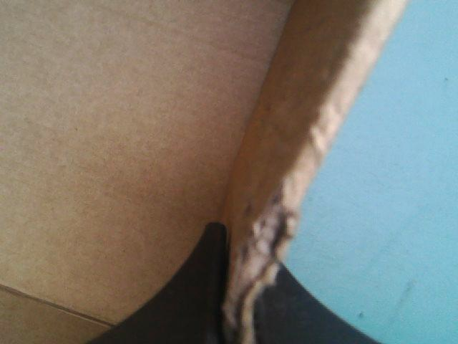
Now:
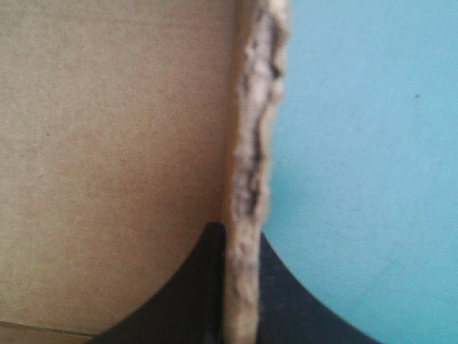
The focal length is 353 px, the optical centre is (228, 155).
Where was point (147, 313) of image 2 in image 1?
on the gripper
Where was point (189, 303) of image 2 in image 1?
on the gripper
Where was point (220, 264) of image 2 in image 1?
on the gripper
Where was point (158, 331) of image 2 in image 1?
on the gripper
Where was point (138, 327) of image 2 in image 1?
on the gripper
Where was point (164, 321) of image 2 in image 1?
on the gripper
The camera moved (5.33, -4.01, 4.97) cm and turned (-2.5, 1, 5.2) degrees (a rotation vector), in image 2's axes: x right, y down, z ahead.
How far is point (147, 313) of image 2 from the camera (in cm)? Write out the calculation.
Match in image 1: it moves with the camera, so can't triangulate
Depth ~ 6.8 cm
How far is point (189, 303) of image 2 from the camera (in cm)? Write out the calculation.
Match in image 1: it moves with the camera, so can't triangulate
Depth ~ 7.3 cm
